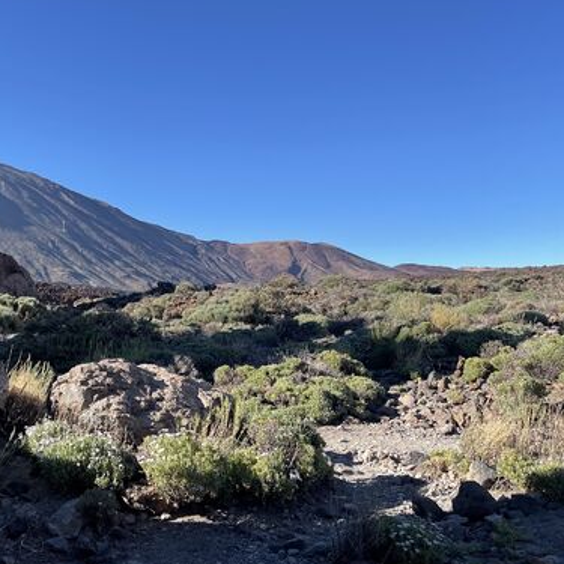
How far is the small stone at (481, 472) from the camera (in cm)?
635.2
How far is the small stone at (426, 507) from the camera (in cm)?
562.9
